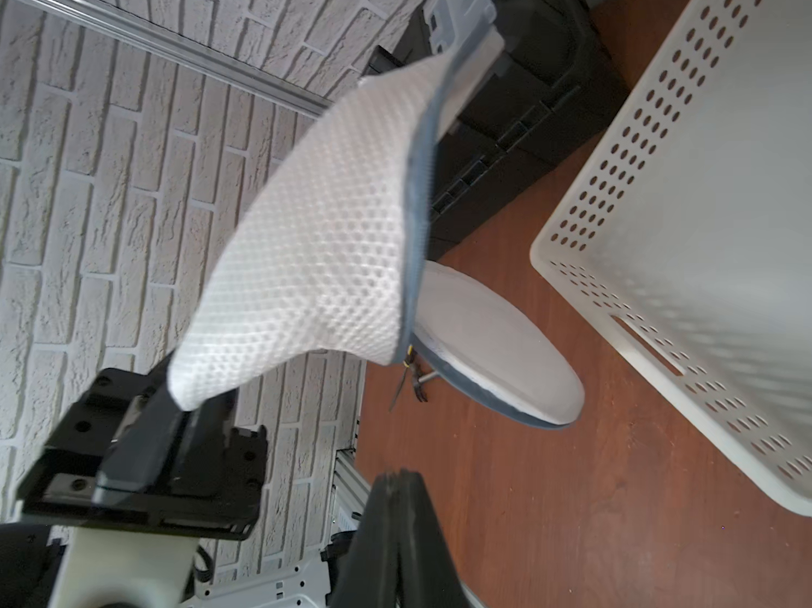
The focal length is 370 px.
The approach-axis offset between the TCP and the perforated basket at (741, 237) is 221 millimeters.
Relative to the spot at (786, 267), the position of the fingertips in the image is lower.
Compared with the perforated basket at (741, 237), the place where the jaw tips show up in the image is lower.
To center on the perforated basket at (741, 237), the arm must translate right.
